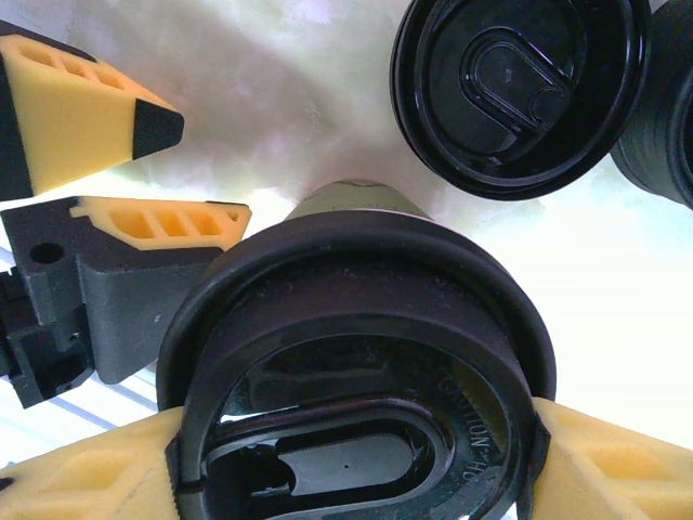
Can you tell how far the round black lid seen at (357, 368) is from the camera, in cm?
Estimated at 7.7 cm.
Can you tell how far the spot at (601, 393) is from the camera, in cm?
Estimated at 24.1 cm.
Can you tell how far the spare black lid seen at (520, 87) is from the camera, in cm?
Estimated at 16.2 cm.
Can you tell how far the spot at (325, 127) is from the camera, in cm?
Estimated at 18.7 cm.
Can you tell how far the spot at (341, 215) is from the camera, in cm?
Estimated at 8.0 cm.
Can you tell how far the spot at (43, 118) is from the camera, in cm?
Estimated at 14.0 cm.
